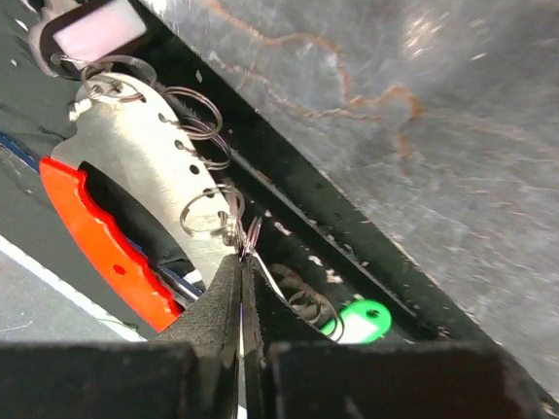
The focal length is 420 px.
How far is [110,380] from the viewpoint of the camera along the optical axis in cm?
3.1

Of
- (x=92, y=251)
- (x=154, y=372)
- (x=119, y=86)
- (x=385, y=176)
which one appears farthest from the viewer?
(x=92, y=251)

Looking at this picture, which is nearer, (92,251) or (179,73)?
(179,73)

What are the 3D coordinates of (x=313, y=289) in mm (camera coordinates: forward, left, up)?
(193, -15, -37)

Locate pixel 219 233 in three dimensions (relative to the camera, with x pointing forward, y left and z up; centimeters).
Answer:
(16.1, 2.4, -1.0)

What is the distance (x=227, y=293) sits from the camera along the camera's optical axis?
10.5 cm

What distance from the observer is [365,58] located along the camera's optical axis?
138 mm

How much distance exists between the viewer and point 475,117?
0.468ft

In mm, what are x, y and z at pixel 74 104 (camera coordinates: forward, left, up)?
(144, 73, 37)

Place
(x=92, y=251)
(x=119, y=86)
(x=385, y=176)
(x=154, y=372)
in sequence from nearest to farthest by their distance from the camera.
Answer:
(x=154, y=372) → (x=119, y=86) → (x=385, y=176) → (x=92, y=251)

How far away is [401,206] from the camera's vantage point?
16.5 cm

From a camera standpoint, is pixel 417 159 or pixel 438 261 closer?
pixel 417 159

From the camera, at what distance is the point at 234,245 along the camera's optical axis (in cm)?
16.3

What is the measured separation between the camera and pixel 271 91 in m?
0.148

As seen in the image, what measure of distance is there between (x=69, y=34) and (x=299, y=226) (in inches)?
4.48

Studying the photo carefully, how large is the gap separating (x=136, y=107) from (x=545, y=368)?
8.28 inches

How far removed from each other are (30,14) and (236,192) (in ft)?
0.324

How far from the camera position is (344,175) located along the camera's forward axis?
0.161m

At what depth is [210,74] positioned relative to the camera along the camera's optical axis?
15.3cm

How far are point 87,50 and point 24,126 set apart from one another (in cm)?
5.0

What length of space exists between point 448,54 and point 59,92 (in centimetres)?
14.1

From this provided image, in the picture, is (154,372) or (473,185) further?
(473,185)
